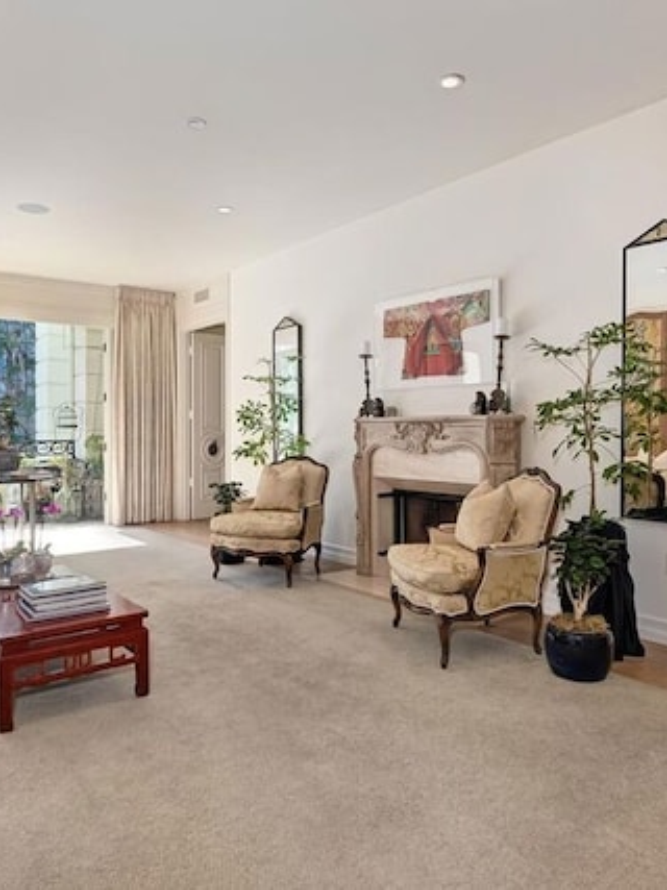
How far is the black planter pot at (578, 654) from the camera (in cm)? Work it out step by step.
Opposite edges: (544, 653), (612, 653)
Real size ~ 31.1 cm
Apparent size = 612 - 544 = 68 px
Focal length ~ 690 px
Depth = focal length * real size / apparent size = 690 * 31.1 / 68 = 315.6 cm
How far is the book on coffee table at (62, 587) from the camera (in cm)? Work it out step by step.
Opposite edges: (19, 591), (104, 582)
Real size ~ 36.8 cm
Apparent size = sqrt((104 - 19)**2 + (591 - 582)**2) = 85 px
Depth = focal length * real size / apparent size = 690 * 36.8 / 85 = 298.7 cm
